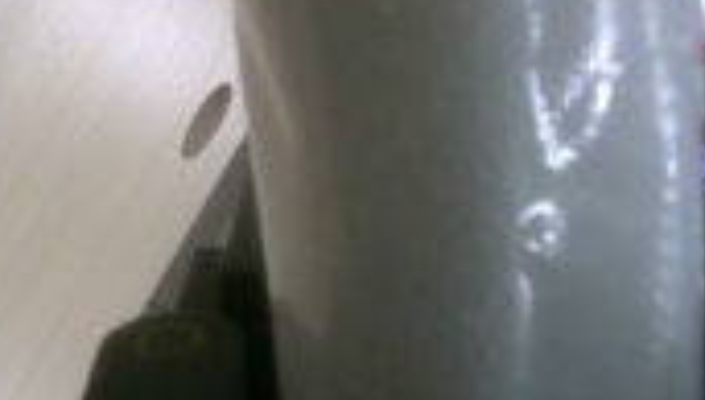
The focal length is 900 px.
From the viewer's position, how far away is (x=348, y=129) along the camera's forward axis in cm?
6.3

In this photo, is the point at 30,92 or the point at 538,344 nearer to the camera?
the point at 538,344

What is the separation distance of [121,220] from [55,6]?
19.2cm

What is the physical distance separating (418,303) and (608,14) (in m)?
0.02

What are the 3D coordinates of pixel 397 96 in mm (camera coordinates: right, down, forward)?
(3, -7, 61)

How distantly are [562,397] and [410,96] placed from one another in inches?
0.95

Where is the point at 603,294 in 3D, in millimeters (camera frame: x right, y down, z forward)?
(18, 7, 65)

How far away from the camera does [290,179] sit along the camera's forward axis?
0.07 metres

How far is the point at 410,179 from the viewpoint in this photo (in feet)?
0.20

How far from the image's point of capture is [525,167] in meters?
0.06

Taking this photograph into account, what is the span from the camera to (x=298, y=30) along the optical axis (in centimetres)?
6.3

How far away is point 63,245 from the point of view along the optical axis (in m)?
0.43

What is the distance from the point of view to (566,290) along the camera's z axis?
6.4 cm

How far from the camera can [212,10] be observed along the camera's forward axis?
44.8 centimetres

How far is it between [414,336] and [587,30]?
2.4cm

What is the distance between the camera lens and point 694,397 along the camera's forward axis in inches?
2.77

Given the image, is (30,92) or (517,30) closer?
(517,30)

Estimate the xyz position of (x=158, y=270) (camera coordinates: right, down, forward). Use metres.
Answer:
(-0.128, 0.046, 0.600)

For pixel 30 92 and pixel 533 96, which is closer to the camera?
pixel 533 96

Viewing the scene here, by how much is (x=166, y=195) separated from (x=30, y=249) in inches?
5.49
